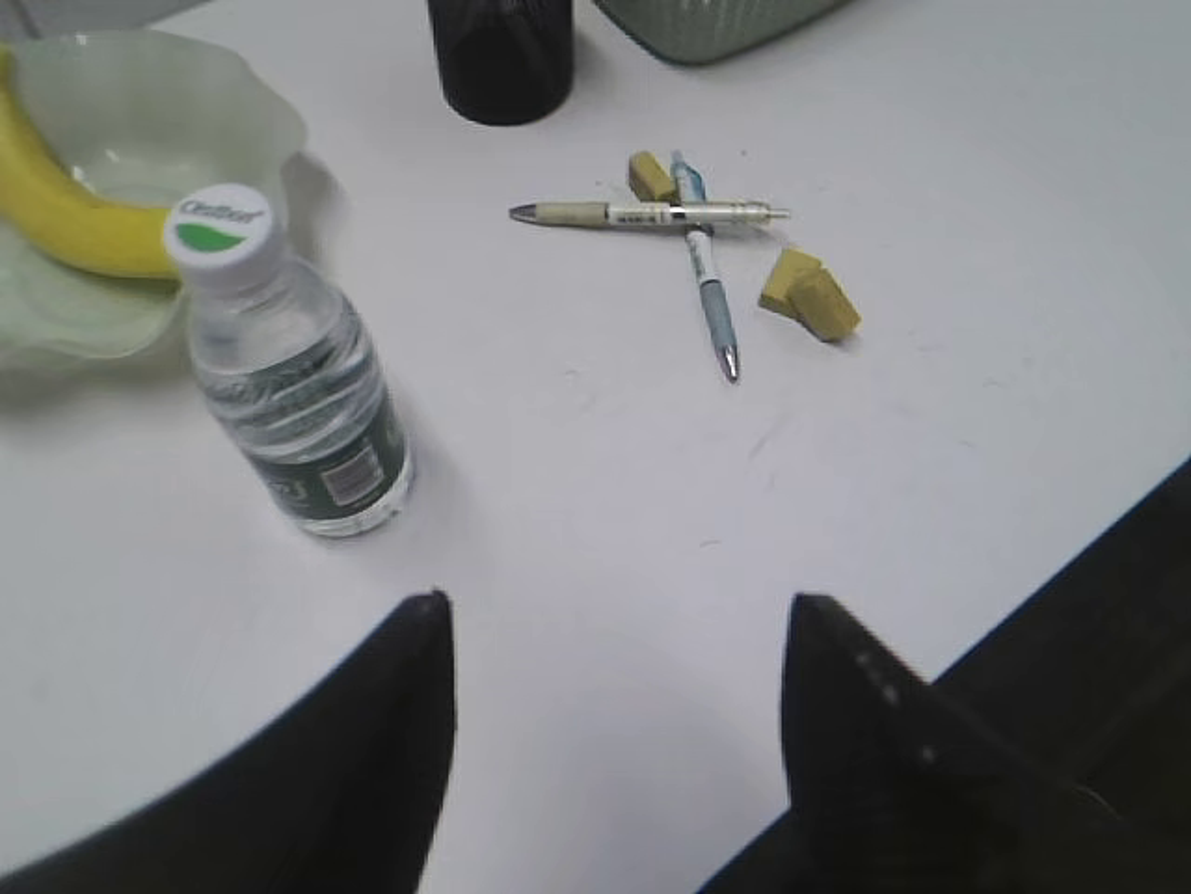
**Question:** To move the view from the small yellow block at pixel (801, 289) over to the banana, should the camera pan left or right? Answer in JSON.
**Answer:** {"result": "left"}

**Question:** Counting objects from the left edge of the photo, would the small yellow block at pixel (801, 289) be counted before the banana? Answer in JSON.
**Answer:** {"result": "no"}

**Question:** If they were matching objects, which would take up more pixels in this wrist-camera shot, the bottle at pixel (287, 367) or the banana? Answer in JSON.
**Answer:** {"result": "the bottle"}

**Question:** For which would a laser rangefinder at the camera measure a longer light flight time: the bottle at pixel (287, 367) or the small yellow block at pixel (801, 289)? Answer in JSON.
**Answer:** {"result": "the small yellow block"}

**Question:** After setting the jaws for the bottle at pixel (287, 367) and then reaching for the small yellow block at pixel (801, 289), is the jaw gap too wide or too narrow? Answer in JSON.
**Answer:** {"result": "too wide"}

